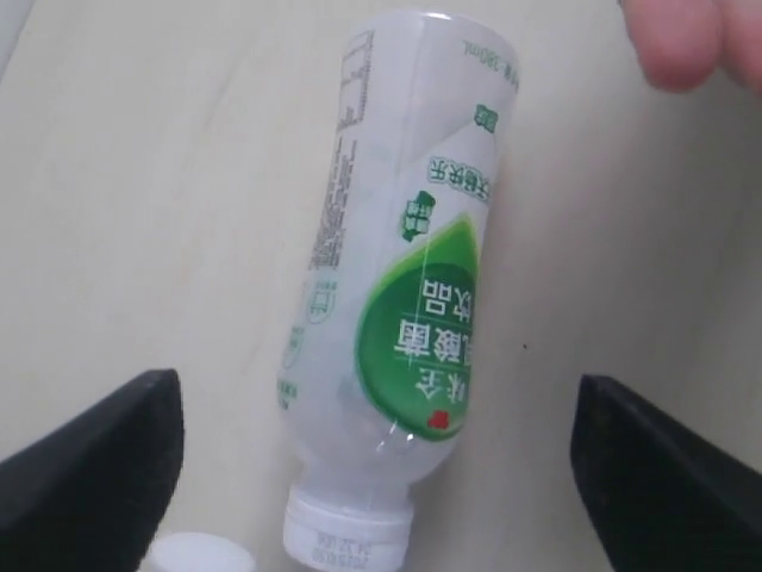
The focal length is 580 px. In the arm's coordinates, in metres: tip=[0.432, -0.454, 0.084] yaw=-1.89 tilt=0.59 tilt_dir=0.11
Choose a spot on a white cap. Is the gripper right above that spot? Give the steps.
White cap: pixel (349, 529)
Where the gripper would land: (433, 399)
Error right in the image ≈ -0.025 m
Error up in the image ≈ -0.038 m
Image right, in the arm's axes = (cos(yaw), sin(yaw)) = (cos(-1.89), sin(-1.89)) = (-0.314, -0.949)
Image up, in the arm's axes = (-sin(yaw), cos(yaw)) = (0.949, -0.314)
Move = error right × image right + error up × image up = -0.025 × (-0.314, -0.949) + (-0.038) × (0.949, -0.314) = (-0.028, 0.036) m
Target = tip + move = (0.432, -0.454) + (-0.028, 0.036) = (0.404, -0.418) m
Distance to move = √((-0.028)² + 0.036²) = 0.046 m
Lined up (within 0.02 m)? 0.046 ≥ 0.02, so no
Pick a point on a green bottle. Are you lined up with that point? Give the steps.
Green bottle: pixel (394, 299)
Where the gripper would land: (433, 399)
Error right in the image ≈ -0.010 m
Error up in the image ≈ 0.028 m
Image right, in the arm's axes = (cos(yaw), sin(yaw)) = (cos(-1.89), sin(-1.89)) = (-0.314, -0.949)
Image up, in the arm's axes = (-sin(yaw), cos(yaw)) = (0.949, -0.314)
Move = error right × image right + error up × image up = -0.010 × (-0.314, -0.949) + 0.028 × (0.949, -0.314) = (0.030, 0.001) m
Target = tip + move = (0.432, -0.454) + (0.030, 0.001) = (0.462, -0.453) m
Distance to move = √(0.030² + 0.001²) = 0.030 m
Lined up (within 0.02 m)? 0.030 ≥ 0.02, so no
